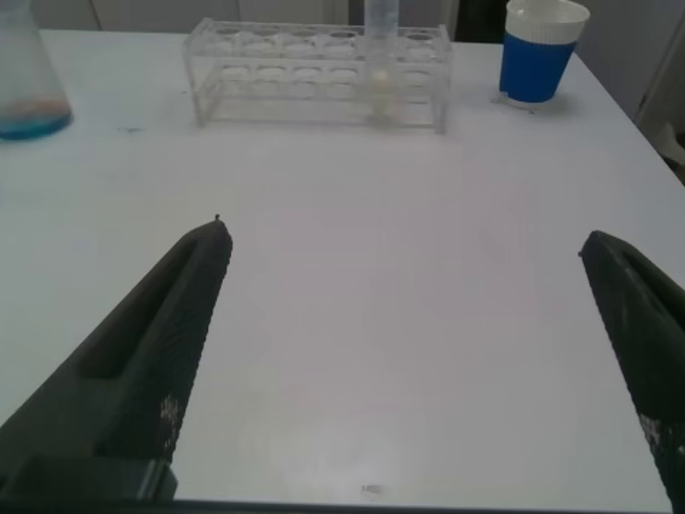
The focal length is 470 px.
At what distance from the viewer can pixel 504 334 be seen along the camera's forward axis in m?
0.271

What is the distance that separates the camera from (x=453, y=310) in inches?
11.18

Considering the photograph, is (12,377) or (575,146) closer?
(12,377)

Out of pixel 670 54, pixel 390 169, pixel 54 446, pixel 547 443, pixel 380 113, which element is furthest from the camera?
pixel 670 54

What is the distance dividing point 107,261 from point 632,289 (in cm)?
31.5

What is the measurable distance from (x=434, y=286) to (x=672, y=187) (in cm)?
24.4

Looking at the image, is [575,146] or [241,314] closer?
[241,314]

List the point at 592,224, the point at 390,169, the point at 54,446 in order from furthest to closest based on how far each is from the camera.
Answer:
the point at 390,169 → the point at 592,224 → the point at 54,446

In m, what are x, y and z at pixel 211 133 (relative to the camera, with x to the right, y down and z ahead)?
(-0.121, -0.115, 0.440)

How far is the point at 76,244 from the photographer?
333 mm

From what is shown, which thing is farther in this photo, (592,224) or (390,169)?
(390,169)

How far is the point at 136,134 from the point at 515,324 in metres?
0.373

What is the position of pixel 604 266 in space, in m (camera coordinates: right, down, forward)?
(0.063, 0.002, 0.107)

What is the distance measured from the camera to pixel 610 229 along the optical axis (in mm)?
336

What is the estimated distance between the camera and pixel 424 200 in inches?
14.26

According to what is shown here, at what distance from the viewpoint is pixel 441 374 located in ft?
0.830

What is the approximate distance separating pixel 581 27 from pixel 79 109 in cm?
49.8

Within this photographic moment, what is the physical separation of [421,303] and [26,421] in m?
0.240

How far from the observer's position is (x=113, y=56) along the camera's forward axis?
1.899ft

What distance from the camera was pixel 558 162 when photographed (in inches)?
15.80

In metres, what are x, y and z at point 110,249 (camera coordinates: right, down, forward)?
(-0.160, -0.005, 0.329)

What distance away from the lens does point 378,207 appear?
14.05 inches

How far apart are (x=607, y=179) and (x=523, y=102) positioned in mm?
140
